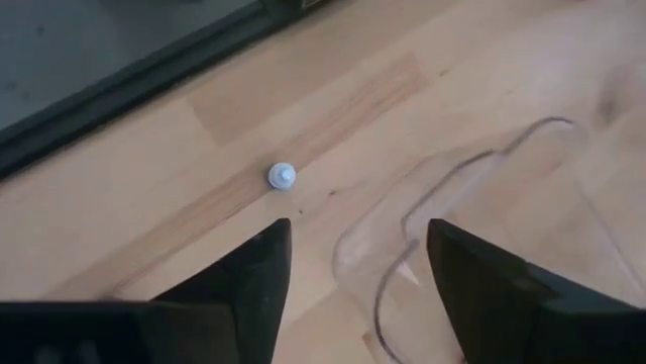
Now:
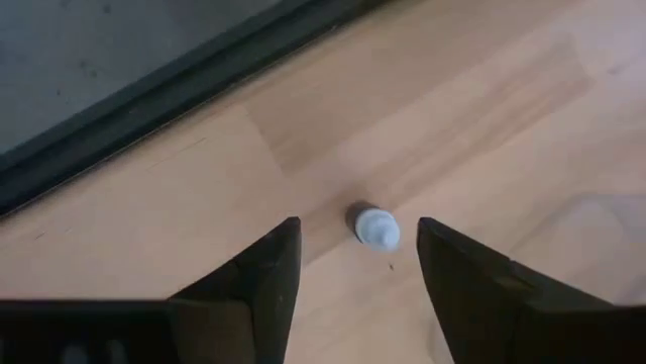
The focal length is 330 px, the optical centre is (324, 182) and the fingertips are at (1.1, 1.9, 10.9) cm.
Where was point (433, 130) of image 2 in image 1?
[324, 114]
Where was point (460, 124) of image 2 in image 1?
[343, 109]
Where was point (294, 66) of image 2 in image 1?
[221, 69]
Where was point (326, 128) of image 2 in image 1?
[247, 114]
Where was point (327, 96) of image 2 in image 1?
[246, 91]
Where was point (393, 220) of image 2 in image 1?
[294, 173]
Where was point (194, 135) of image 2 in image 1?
[147, 121]
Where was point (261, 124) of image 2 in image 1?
[199, 112]
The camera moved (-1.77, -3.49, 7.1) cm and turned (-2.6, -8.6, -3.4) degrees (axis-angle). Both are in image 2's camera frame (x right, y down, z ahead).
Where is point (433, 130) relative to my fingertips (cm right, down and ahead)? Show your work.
Match in image 1: (324, 114)
Lens distortion: small
Without the rotation = (324, 114) rotated by (2.6, 8.6, 3.4) degrees = (379, 99)
Parallax in x = 379 - 433 = -54 px
Pixels from centre = 379 - 324 = 55 px
Depth = (focal length · move right - pixels from centre · move ahead) / parallax = (330 · (-1.77) - 55 · 7.1) / (-54) = (-584.1 - 390.5) / (-54) = -974.6 / (-54) = 18.0 cm
Right of the camera = (x - centre x) · depth / focal length = (433 - 324) · 18.0 / 330 = 5.9 cm
Down from the camera = (y - centre y) · depth / focal length = (130 - 182) · 18.0 / 330 = -2.8 cm
Offset = (right, down, depth) - fingertips = (5.9, -2.8, 18.0) - (1.1, 1.9, 10.9) = (4.8, -4.7, 7.1) cm
Between the fingers? no
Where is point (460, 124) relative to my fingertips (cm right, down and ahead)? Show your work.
Match in image 1: (343, 109)
Lens distortion: small
Without the rotation = (343, 109) rotated by (2.6, 8.6, 3.4) degrees = (399, 94)
Parallax in x = 399 - 460 = -61 px
Pixels from centre = 399 - 324 = 75 px
Depth = (focal length · move right - pixels from centre · move ahead) / parallax = (330 · (-1.77) - 75 · 7.1) / (-61) = (-584.1 - 532.5) / (-61) = -1116.6 / (-61) = 18.3 cm
Right of the camera = (x - centre x) · depth / focal length = (460 - 324) · 18.3 / 330 = 7.5 cm
Down from the camera = (y - centre y) · depth / focal length = (124 - 182) · 18.3 / 330 = -3.2 cm
Offset = (right, down, depth) - fingertips = (7.5, -3.2, 18.3) - (1.1, 1.9, 10.9) = (6.4, -5.1, 7.4) cm
Between the fingers? no
